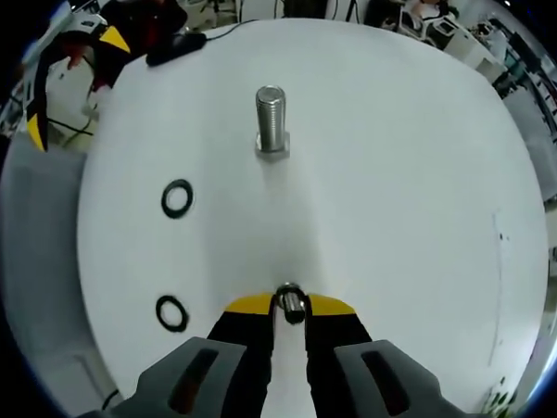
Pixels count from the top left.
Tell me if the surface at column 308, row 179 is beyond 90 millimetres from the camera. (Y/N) Y
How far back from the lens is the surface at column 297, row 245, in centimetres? 15.0 centimetres.
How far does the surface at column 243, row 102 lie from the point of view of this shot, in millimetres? 185 millimetres.
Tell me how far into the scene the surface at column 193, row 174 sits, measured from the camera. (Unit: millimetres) 164 millimetres from the camera.
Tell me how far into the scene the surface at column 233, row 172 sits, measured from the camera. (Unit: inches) Maybe 6.5 inches.
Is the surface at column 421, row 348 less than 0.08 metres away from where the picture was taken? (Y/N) N
